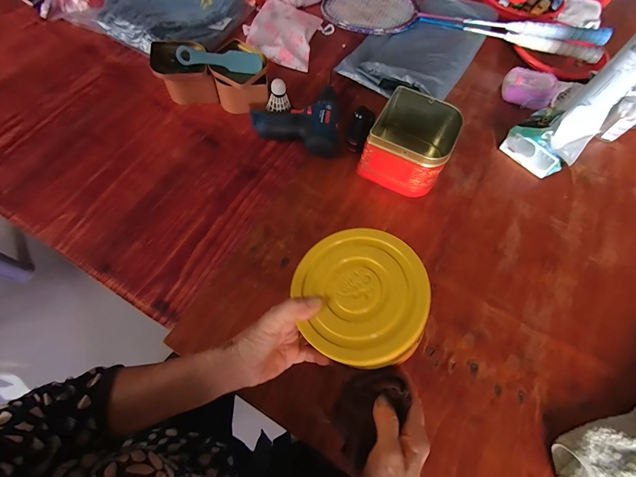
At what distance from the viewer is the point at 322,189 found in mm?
529

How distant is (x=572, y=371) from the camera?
420mm

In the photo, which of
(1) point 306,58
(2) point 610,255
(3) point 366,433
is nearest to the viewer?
(3) point 366,433

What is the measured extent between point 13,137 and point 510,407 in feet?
3.01

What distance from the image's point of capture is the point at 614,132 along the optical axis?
624 millimetres

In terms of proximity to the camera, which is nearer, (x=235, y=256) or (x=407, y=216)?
(x=235, y=256)

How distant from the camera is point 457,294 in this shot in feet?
1.53

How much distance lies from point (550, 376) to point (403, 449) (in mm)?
286

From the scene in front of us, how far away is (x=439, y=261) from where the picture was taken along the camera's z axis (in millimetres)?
490

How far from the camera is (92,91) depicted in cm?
60.1

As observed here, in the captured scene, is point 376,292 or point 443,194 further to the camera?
point 443,194

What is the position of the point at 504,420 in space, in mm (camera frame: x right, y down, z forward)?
(243, 238, 388)

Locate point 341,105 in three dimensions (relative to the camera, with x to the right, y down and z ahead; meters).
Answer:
(0.051, -0.288, 0.645)

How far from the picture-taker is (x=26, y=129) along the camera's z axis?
1.793ft

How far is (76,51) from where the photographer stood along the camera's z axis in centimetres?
65.1

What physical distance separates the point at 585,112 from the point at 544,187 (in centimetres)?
14.1

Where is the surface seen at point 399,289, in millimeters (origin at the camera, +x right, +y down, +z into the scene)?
(79, 50, 289)

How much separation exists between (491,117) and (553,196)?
216 millimetres

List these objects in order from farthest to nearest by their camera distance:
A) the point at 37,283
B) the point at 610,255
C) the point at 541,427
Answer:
the point at 37,283
the point at 610,255
the point at 541,427

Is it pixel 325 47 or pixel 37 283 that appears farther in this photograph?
pixel 37 283

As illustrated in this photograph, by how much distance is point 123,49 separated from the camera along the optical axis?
25.76 inches

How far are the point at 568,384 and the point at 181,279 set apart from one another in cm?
57.2

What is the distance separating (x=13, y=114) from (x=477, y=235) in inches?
34.58
